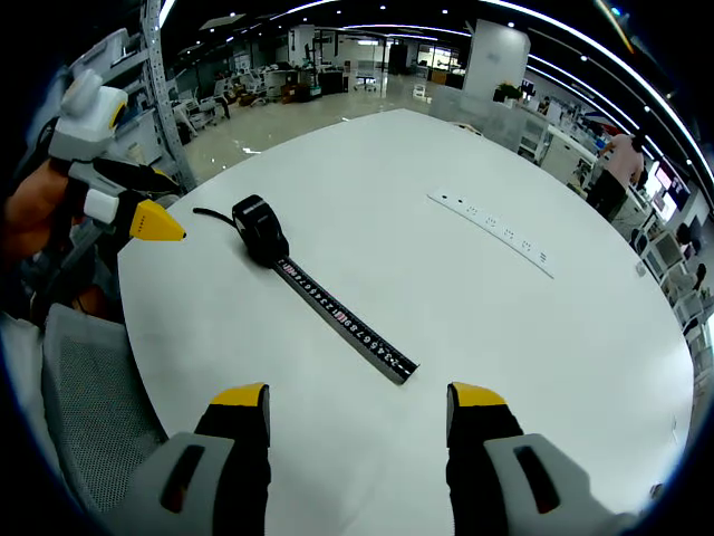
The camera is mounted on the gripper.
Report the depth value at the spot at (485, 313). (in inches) About 11 in.
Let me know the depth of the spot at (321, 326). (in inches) About 11 in.
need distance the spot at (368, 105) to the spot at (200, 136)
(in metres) About 2.98 m.
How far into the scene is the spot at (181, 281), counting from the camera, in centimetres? About 29 cm.
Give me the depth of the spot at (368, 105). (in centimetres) About 338 cm.
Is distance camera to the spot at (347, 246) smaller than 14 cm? No.
